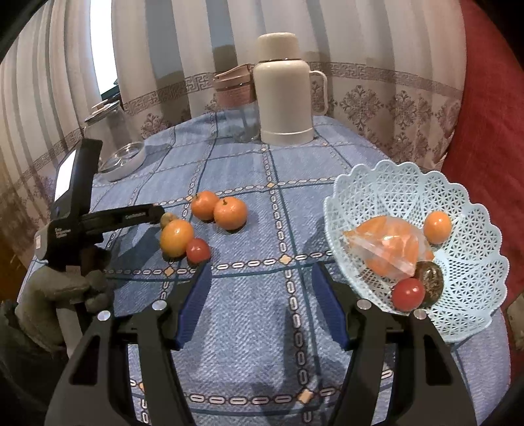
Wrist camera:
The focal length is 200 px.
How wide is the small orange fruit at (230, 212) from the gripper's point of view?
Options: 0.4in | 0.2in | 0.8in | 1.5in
1.5in
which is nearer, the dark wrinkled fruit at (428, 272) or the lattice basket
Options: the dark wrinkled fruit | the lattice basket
the dark wrinkled fruit
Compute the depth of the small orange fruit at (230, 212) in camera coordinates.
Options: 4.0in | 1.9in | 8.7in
8.7in
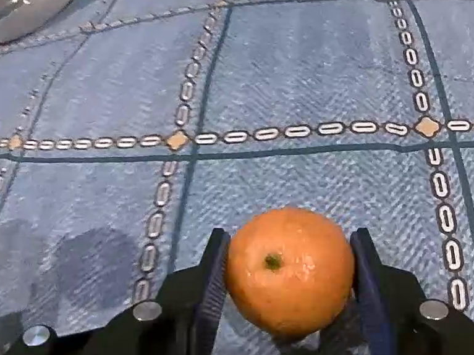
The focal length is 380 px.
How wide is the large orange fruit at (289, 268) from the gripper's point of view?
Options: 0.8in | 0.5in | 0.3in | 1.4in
1.4in
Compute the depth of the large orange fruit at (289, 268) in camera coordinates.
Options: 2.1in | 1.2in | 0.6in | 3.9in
3.9in
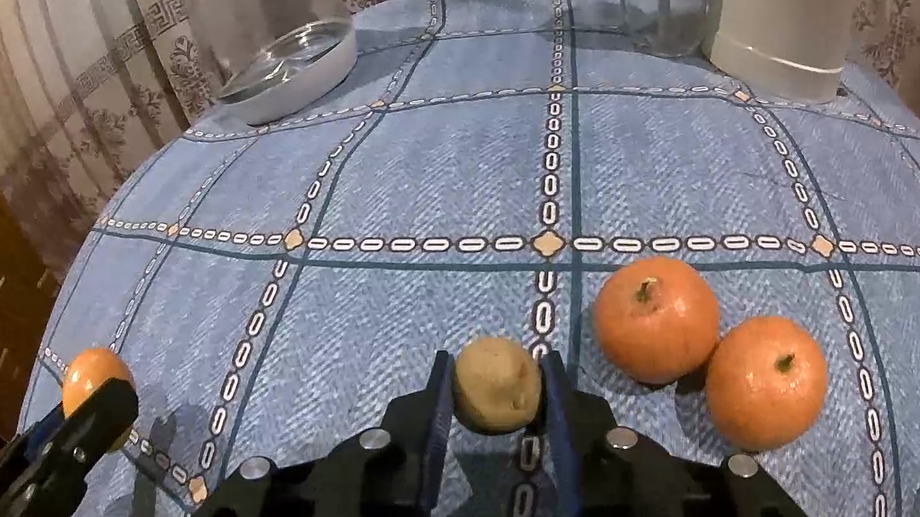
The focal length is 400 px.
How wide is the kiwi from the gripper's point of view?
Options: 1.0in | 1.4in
1.0in
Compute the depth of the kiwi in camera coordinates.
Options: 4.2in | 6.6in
4.2in
